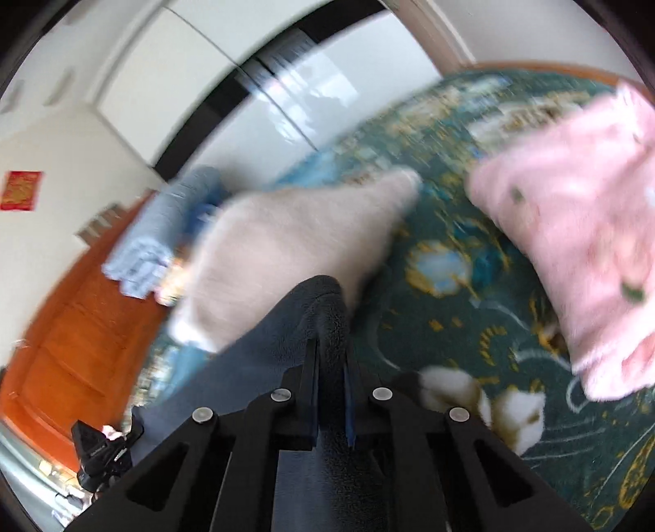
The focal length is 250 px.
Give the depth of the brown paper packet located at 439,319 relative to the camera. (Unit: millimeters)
No brown paper packet in this image.
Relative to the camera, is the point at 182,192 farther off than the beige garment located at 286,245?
Yes.
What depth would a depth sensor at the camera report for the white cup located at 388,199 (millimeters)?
Not in the image.
